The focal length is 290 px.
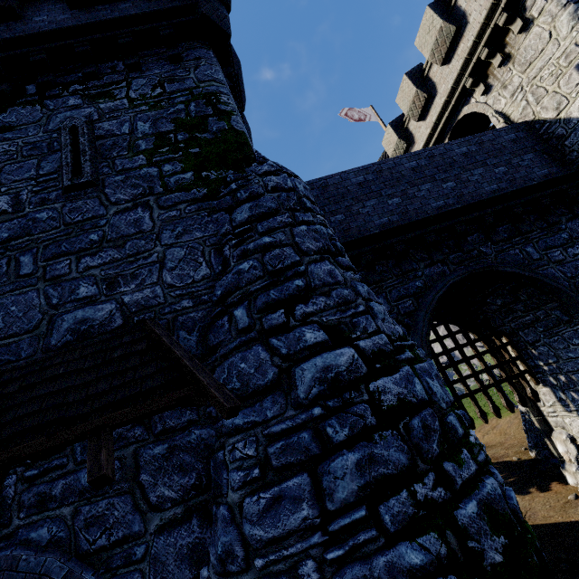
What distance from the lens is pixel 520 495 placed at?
10.2 meters

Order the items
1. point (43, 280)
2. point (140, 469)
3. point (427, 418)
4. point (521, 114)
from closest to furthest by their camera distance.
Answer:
point (427, 418) < point (140, 469) < point (43, 280) < point (521, 114)

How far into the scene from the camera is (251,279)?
441 centimetres

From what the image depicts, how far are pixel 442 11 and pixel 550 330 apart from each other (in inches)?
491

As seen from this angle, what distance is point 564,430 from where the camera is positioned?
9.66 m

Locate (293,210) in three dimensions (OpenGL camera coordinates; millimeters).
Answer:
(74, 1437, -5254)

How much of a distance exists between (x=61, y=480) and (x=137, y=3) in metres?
10.4

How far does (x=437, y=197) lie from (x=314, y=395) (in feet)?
26.3

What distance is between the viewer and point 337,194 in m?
8.97

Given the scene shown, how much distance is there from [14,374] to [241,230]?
3.77 m

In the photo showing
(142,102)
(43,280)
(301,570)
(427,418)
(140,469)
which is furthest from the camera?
(142,102)

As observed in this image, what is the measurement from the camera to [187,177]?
18.5 ft

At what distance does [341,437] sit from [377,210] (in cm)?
716

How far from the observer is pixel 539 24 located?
8977 millimetres

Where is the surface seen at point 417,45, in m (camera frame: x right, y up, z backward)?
(5.53, 10.54, -12.52)

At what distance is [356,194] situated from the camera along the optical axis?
29.4 feet

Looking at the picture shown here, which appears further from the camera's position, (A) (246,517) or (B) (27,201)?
(B) (27,201)

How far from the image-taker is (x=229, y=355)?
4051mm

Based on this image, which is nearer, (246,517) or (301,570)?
(301,570)

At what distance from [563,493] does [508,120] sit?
42.4 ft

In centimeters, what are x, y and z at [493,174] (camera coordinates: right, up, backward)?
(649, 367, -921)

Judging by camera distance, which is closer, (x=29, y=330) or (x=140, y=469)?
(x=140, y=469)

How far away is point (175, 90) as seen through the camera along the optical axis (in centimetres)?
670
